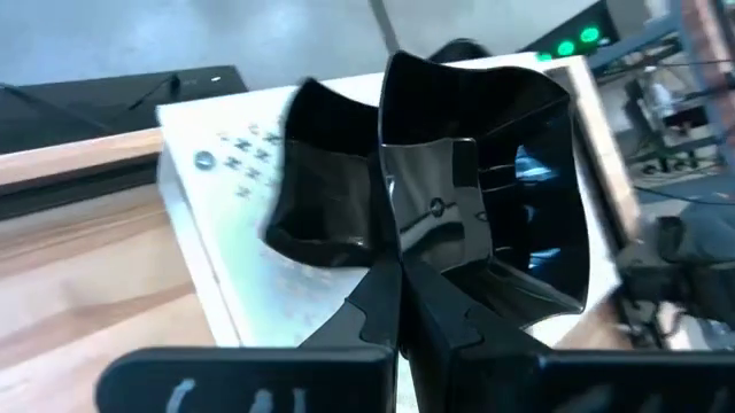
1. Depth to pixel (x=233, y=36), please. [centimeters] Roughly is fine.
Around 125 cm
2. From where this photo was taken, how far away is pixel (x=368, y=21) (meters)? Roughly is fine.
Around 1.56 m
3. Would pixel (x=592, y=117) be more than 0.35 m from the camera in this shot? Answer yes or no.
Yes
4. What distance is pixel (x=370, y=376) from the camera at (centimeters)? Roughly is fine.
Around 3 cm
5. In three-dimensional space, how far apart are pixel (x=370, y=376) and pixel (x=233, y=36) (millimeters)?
Around 1432 mm
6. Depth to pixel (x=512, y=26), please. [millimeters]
Around 2085 mm
